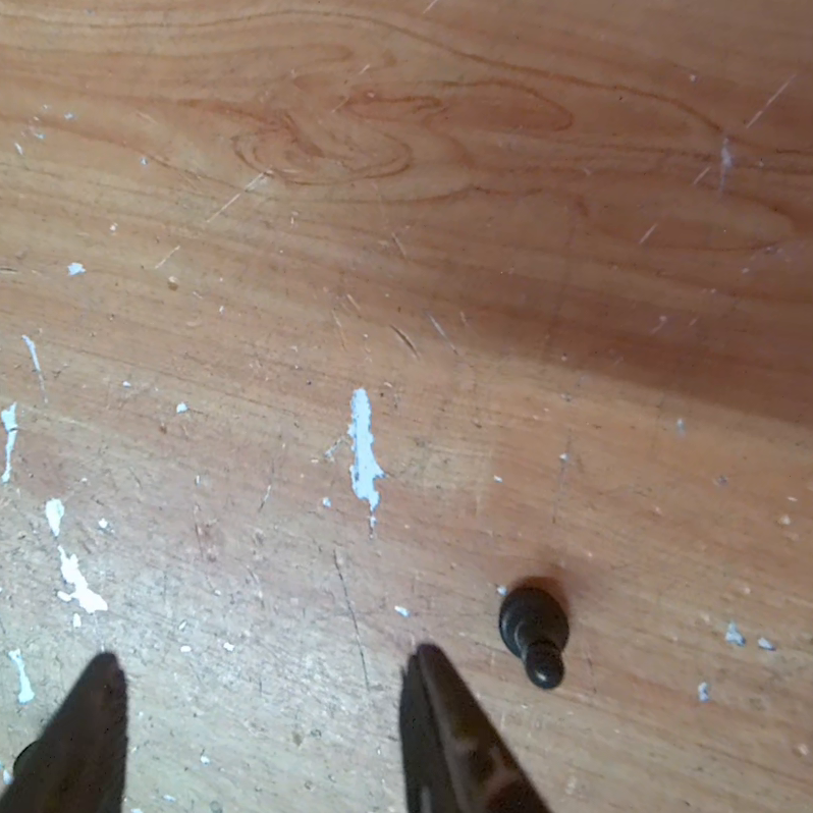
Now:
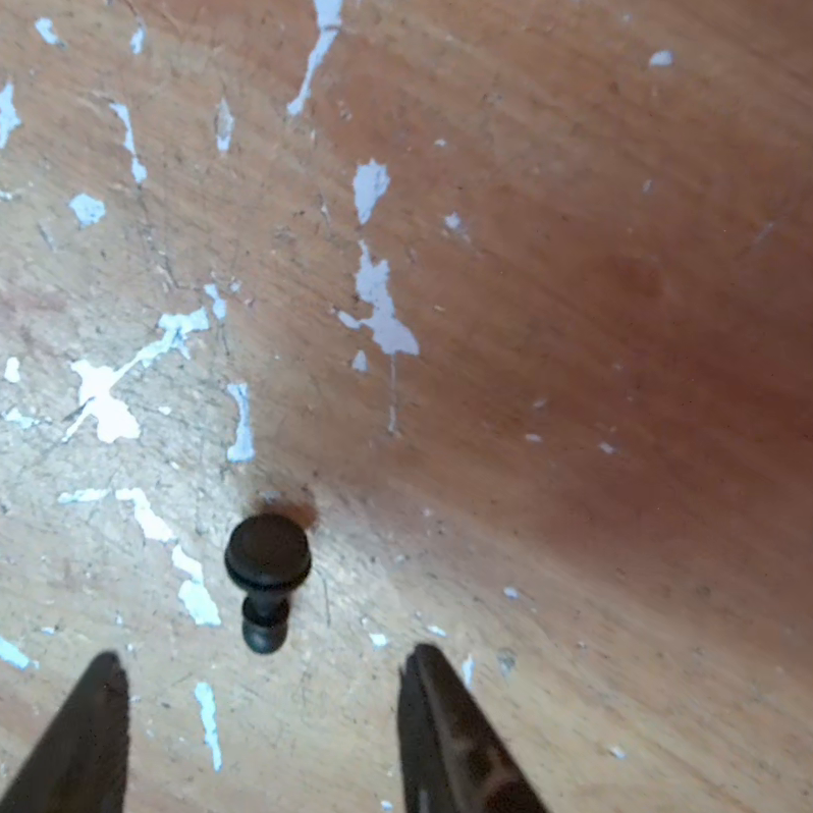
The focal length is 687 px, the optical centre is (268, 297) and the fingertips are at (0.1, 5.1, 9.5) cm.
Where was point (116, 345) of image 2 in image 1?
out of view
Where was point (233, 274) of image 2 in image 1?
out of view
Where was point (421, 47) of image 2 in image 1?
[60, 429]
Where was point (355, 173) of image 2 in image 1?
[45, 507]
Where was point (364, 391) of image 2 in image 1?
[84, 640]
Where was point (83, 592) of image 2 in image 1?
out of view
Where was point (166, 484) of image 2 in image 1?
out of view
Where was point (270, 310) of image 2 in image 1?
[21, 599]
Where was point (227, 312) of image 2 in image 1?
out of view
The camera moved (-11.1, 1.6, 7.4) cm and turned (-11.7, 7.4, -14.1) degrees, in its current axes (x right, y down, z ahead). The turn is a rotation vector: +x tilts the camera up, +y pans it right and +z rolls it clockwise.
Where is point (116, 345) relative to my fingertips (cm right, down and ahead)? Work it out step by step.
Match in image 1: out of view, so can't triangulate
Depth ≈ 13.1 cm
Right of the camera = (x − centre x) × depth / focal length = (116 − 268) × 13.1 / 687 = -2.9 cm
Down from the camera = (y − centre y) × depth / focal length = (345 − 297) × 13.1 / 687 = 0.9 cm
Offset = (right, down, depth) − fingertips = (-2.9, 0.9, 13.1) − (0.1, 5.1, 9.5) = (-3.0, -4.2, 3.6) cm
Is that point where the fingertips would close? no
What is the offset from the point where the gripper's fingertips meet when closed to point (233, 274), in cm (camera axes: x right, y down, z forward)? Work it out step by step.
Match in image 1: out of view, so can't triangulate
Depth ≈ 12.5 cm
Right of the camera = (x − centre x) × depth / focal length = (233 − 268) × 12.5 / 687 = -0.6 cm
Down from the camera = (y − centre y) × depth / focal length = (274 − 297) × 12.5 / 687 = -0.4 cm
Offset = (right, down, depth) − fingertips = (-0.6, -0.4, 12.5) − (0.1, 5.1, 9.5) = (-0.7, -5.5, 3.0) cm
Is that point where the fingertips would close? no
